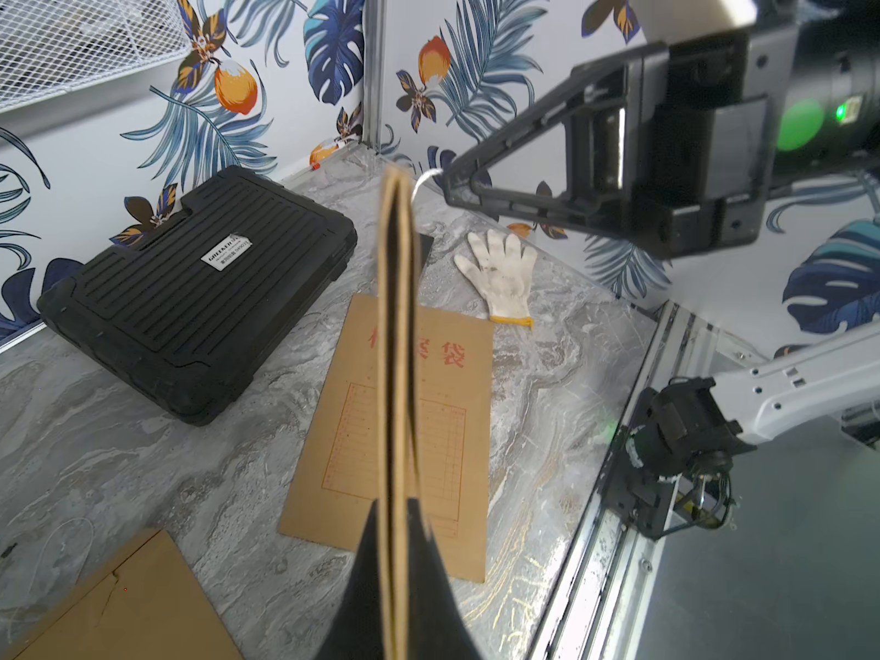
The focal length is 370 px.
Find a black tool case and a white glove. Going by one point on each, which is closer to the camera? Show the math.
Black tool case: pixel (179, 308), depth ~ 47.9 cm
White glove: pixel (502, 280), depth ~ 66.2 cm
Depths: 47.9 < 66.2
Answer: black tool case
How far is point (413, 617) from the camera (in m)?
0.06
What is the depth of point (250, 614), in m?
0.37
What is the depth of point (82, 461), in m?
0.43
